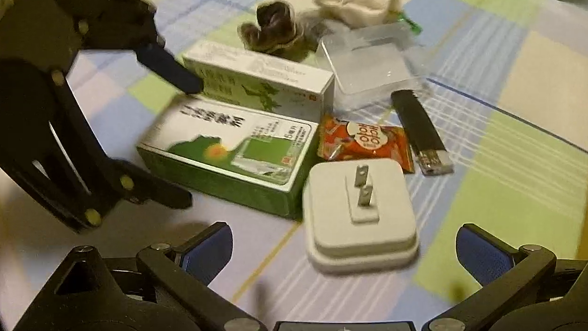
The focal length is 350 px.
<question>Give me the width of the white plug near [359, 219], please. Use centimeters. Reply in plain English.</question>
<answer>The width across the white plug near [359, 219] works out to 6.1 centimeters.</answer>
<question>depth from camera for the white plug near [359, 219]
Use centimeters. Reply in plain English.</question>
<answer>The z-distance from the camera to the white plug near [359, 219] is 18.1 centimeters.</answer>
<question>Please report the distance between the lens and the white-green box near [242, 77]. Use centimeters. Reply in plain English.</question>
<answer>In this image, the depth of the white-green box near [242, 77] is roughly 25.2 centimeters.</answer>
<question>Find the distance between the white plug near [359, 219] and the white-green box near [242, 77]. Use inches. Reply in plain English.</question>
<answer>Taking depth into account, the white plug near [359, 219] and the white-green box near [242, 77] are 5.5 inches apart.</answer>
